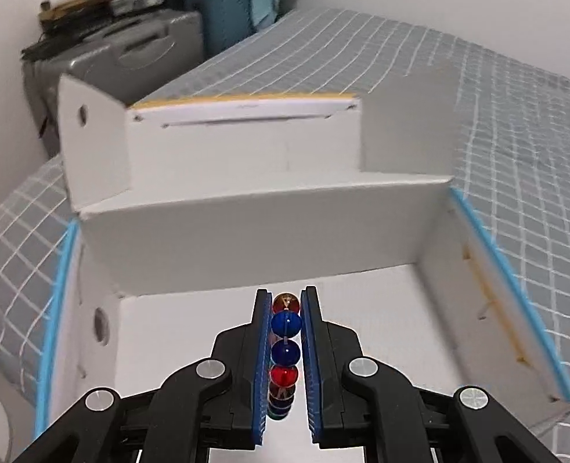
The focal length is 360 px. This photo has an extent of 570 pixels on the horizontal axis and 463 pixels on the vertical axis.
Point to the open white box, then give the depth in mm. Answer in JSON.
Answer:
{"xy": [392, 335], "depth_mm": 325}

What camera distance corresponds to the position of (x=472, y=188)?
509 millimetres

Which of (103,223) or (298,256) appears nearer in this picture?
(103,223)

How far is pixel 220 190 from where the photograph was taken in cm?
27.4

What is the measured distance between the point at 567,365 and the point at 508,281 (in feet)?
0.626

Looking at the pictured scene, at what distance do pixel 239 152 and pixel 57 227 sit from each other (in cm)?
26.9

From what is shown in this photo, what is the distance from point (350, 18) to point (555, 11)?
2.406 ft

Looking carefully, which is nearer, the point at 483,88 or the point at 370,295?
the point at 370,295

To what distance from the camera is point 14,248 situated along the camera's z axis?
1.185ft

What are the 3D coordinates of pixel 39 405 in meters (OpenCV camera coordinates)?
(-0.141, 0.103, 0.152)

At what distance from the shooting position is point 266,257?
330 mm

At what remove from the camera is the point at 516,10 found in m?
0.820

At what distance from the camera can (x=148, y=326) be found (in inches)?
12.51

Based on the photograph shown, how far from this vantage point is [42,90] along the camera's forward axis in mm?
604

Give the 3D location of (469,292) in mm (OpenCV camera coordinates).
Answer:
(167, 57, 289)

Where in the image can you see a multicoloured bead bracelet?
(285, 353)

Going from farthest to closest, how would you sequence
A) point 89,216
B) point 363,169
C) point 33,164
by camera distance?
point 33,164, point 363,169, point 89,216

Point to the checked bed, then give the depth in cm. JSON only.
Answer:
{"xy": [547, 159], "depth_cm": 60.7}

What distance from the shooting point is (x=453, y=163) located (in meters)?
0.303

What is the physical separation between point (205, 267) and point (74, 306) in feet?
0.430
